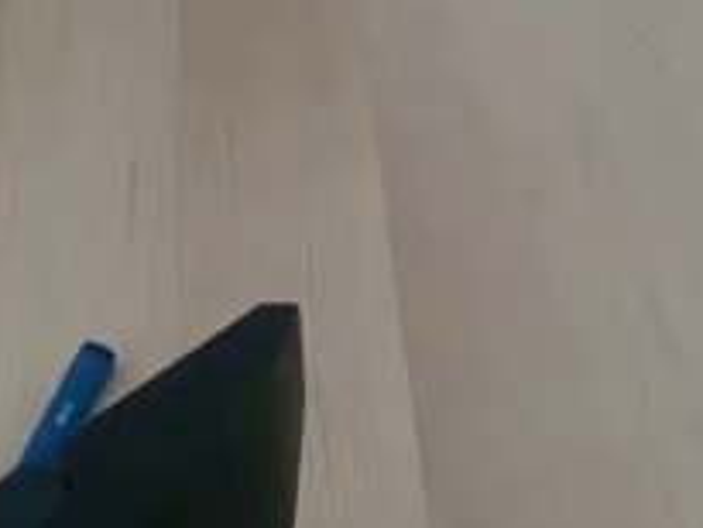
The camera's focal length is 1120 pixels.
Query: Between the point at column 684, row 162 and the point at column 663, row 300, how far is it (inches)?
Result: The point at column 663, row 300 and the point at column 684, row 162 sit about 1.4 in from each other.
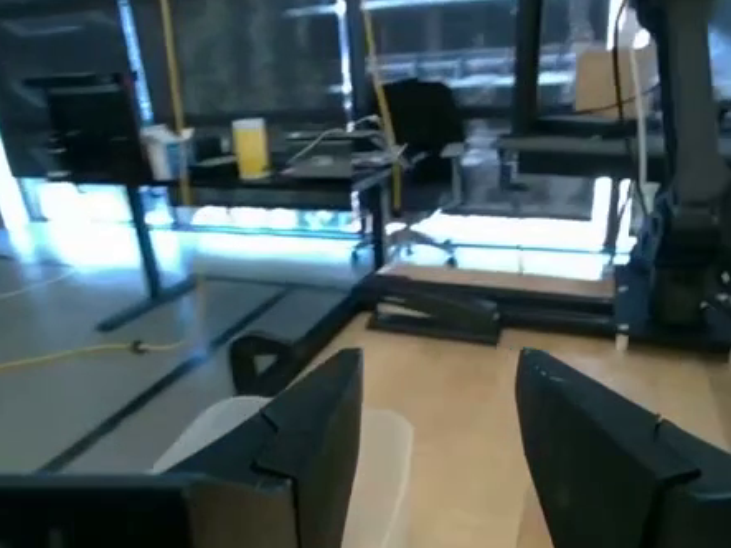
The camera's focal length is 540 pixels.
Query: Between the point at column 337, row 27 and the point at column 495, row 507, how far is it (inches)?
Result: The point at column 495, row 507 and the point at column 337, row 27 sit about 117.0 in from each other.
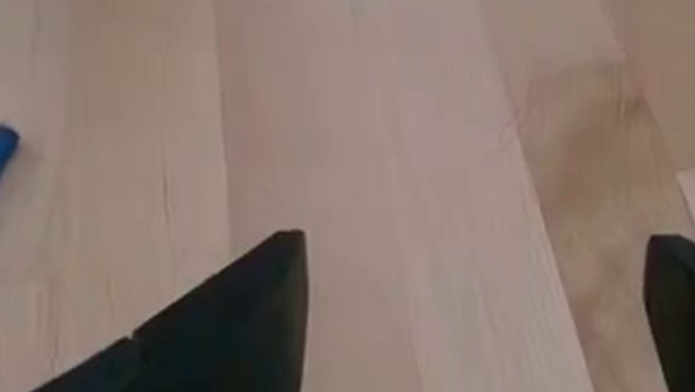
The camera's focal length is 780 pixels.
Query: Between the point at column 404, row 187 and the point at column 266, row 364, how far is it (inches)?
Result: The point at column 266, row 364 and the point at column 404, row 187 sit about 5.9 in from each other.
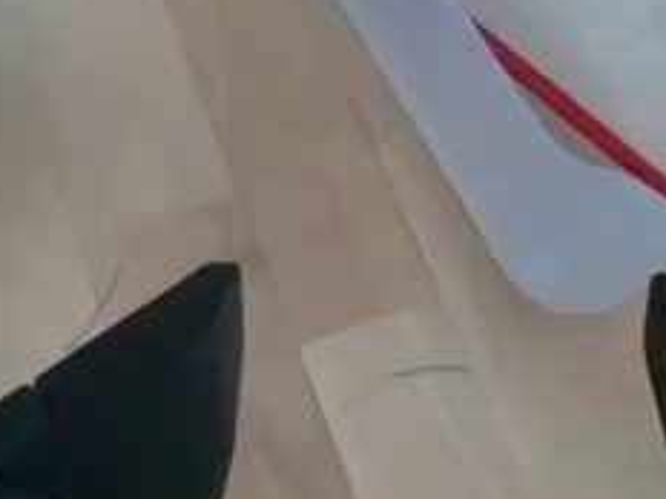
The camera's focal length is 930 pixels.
Query: Between the point at column 116, row 32 and the point at column 67, row 374, how far is it (inches)?
Result: The point at column 67, row 374 and the point at column 116, row 32 sit about 8.5 in from each other.
